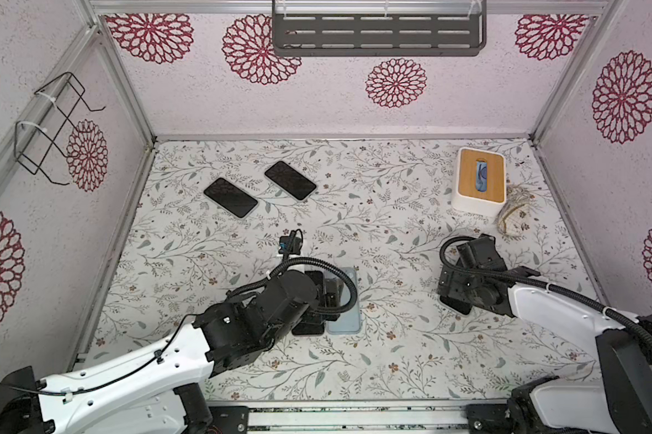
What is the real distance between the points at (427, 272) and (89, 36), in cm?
94.3
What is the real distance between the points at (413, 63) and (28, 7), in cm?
85.6
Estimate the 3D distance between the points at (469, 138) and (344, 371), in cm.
77.1
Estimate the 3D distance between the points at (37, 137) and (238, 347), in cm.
55.4
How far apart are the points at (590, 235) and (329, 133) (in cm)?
76.2
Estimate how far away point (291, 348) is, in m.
0.857
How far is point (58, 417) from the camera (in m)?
0.421
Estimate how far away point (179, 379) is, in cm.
51.4
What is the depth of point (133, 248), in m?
0.998
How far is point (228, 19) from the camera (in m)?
0.987
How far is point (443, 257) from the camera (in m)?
0.791
